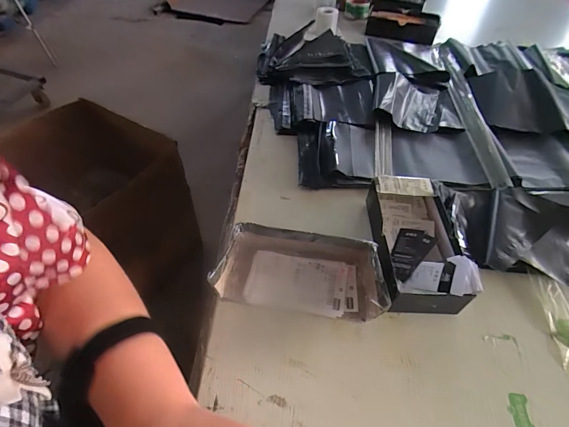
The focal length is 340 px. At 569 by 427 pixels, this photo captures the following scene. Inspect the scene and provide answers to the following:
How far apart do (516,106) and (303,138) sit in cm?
51.4

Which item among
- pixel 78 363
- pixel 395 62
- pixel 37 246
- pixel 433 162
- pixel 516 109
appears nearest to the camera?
pixel 37 246

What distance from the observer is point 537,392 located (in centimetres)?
41.9

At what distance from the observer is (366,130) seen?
0.72 metres

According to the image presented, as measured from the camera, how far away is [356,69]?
0.87m

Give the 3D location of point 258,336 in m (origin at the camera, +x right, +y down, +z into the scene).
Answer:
(-0.036, 0.168, 0.464)

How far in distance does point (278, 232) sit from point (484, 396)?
0.34 meters

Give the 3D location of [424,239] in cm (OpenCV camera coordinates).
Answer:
(21.3, 4.0, 51.9)

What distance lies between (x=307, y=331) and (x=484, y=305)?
0.26 metres

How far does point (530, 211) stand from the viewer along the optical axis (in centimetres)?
55.1

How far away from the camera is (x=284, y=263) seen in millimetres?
525

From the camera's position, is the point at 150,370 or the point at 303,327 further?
the point at 303,327

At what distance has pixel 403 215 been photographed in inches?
22.26

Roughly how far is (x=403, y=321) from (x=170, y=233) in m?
1.28

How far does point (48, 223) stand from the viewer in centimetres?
25.4

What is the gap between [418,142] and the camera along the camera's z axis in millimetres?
710

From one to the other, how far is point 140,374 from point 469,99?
85.7 cm

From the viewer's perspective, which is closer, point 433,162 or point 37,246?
point 37,246

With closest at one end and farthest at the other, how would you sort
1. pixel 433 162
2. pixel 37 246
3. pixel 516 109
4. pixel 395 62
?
pixel 37 246 → pixel 433 162 → pixel 516 109 → pixel 395 62

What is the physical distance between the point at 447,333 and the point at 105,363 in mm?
418

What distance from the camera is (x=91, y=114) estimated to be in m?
1.33

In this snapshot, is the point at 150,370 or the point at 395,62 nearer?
the point at 150,370

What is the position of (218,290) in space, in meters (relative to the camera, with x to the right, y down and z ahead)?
(-0.094, 0.109, 0.482)
